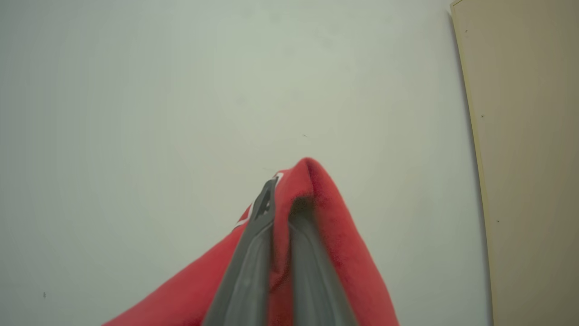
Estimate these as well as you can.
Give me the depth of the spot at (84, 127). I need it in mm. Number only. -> 415
